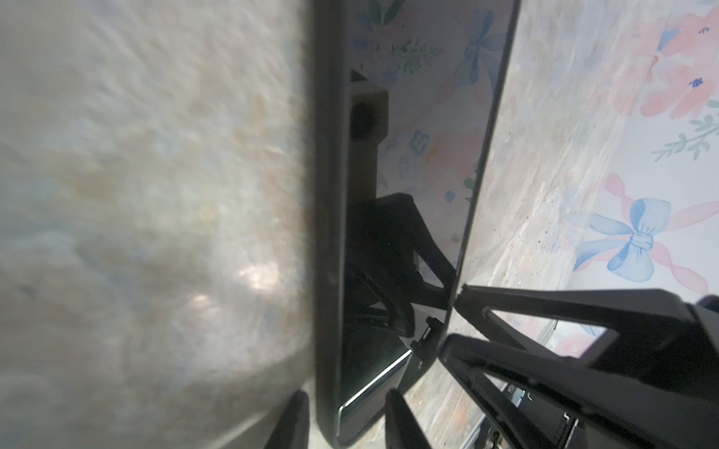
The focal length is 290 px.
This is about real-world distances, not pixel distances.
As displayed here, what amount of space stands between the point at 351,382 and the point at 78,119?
3.77 inches

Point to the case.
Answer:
[327,196]

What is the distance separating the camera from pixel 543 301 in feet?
0.417

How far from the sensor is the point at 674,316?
0.364 feet

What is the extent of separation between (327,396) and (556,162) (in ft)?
0.790

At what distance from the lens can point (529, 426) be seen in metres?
0.115

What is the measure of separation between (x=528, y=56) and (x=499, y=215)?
7.8 cm

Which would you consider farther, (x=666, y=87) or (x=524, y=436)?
(x=666, y=87)

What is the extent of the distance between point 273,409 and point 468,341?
0.076 m

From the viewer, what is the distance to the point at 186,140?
5.0 centimetres

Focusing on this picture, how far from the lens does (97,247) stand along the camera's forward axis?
0.147 ft

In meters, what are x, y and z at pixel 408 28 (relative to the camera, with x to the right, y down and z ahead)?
(0.012, -0.045, 0.074)

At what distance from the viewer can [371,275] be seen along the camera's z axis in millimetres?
94

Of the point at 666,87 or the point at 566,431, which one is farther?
the point at 666,87

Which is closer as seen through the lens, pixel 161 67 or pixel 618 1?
pixel 161 67

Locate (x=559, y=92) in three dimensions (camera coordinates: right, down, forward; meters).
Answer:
(0.125, -0.077, 0.194)

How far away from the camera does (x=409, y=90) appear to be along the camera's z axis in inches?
3.17

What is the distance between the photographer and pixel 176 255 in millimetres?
54
